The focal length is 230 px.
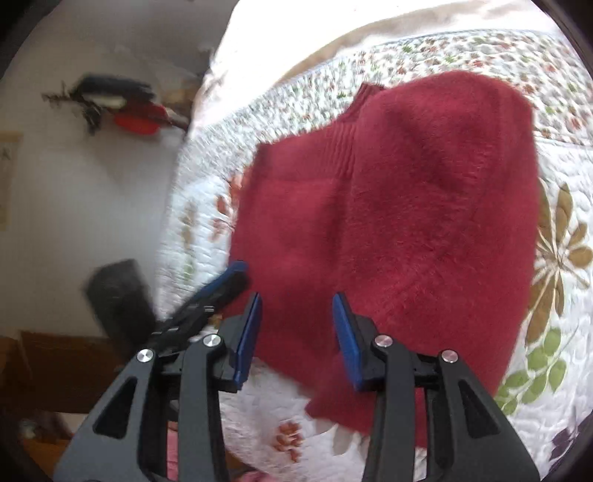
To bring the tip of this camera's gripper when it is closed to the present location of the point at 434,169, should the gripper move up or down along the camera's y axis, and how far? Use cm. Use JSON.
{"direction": "up", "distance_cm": 9.0}

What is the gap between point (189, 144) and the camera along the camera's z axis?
60.7 centimetres

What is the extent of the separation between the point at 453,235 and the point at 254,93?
1.463 ft

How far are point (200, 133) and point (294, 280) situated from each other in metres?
0.553

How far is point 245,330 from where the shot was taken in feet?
0.299

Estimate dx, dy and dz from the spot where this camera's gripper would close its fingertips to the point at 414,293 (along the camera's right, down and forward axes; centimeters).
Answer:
(8.1, -0.2, 1.3)

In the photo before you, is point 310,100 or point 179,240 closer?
point 310,100

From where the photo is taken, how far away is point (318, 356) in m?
0.210

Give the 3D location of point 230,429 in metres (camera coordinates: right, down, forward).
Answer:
(-0.134, 0.372, 0.327)

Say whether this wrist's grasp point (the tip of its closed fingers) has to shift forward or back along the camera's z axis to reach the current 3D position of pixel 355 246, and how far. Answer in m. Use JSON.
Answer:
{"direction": "forward", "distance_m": 0.045}

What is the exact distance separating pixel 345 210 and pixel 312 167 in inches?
3.00

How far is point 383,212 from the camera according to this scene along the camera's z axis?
0.529ft

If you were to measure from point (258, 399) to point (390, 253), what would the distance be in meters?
0.282

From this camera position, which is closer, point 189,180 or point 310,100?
point 310,100

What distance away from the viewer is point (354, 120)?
0.211 metres

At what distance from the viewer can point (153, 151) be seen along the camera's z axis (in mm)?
1754

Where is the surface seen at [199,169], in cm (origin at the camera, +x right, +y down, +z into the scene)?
(-23.7, -17.8, 49.6)

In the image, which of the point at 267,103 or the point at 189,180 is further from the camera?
the point at 189,180

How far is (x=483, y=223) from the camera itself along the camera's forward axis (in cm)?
12.0

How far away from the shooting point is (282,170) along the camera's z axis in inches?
11.04

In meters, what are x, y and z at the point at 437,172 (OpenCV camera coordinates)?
(0.102, -0.051, 0.138)

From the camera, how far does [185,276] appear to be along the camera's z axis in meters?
0.480

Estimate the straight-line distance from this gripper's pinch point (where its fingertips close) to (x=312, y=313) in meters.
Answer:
0.094

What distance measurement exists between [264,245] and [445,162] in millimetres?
220

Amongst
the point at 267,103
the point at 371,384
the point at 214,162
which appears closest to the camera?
the point at 371,384

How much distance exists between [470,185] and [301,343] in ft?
0.708

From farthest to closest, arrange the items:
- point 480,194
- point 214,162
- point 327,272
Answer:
1. point 214,162
2. point 327,272
3. point 480,194
